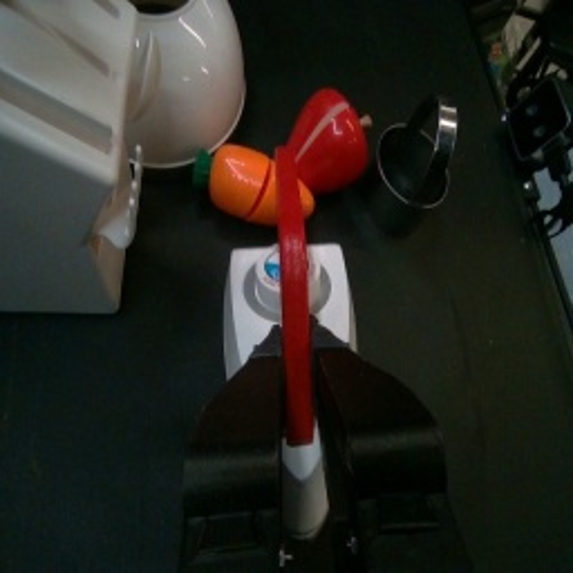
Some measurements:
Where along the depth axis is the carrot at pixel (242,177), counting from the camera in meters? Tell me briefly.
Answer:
Roughly 0.230 meters.
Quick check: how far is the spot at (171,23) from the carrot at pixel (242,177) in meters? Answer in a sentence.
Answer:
My estimate is 0.077 meters.
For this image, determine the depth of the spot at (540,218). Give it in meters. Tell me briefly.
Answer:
About 0.316 meters.
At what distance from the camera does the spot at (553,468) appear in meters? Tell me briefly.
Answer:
Roughly 0.254 meters.
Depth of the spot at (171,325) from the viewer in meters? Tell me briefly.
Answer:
Around 0.225 meters.
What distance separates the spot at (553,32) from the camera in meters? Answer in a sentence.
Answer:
That's 0.618 meters.
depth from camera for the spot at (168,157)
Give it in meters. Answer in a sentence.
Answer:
It's about 0.236 meters away.
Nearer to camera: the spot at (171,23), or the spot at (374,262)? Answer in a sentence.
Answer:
Pretty sure it's the spot at (171,23).
